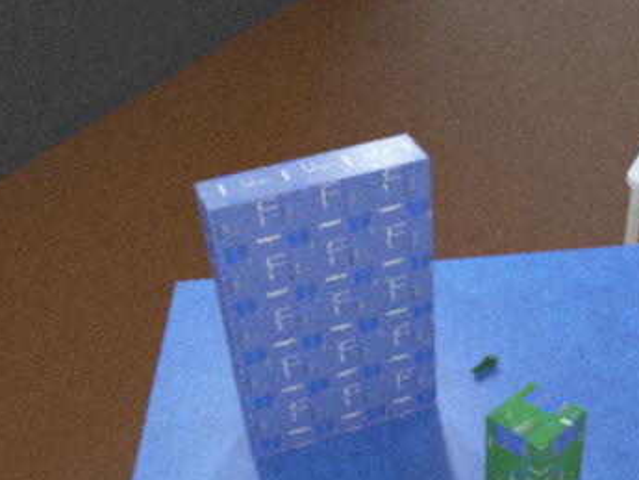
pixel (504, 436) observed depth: 81.8 centimeters.
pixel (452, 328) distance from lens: 109.1 centimeters.
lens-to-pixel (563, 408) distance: 82.5 centimeters.
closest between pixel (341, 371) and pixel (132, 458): Pixel (341, 371).
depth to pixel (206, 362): 108.5 centimeters.
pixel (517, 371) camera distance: 101.3 centimeters.
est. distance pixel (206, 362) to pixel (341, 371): 23.0 centimeters.
